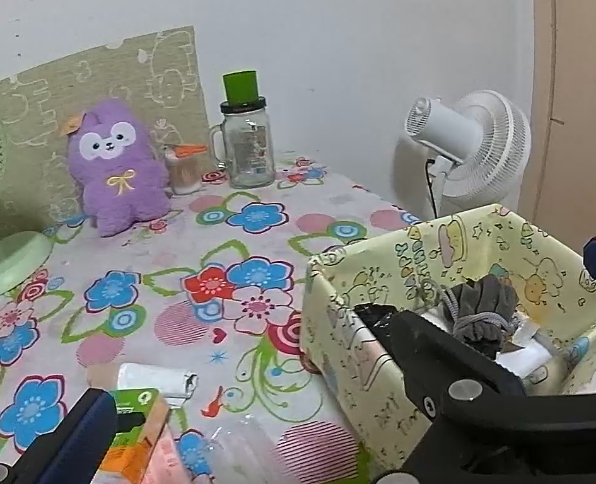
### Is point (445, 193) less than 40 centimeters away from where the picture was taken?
No

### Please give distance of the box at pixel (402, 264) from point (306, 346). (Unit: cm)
Around 9.7 centimeters

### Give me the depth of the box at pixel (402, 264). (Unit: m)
Around 0.288 meters

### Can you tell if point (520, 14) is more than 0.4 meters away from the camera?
Yes

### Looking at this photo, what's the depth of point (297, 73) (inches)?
Around 28.5 inches

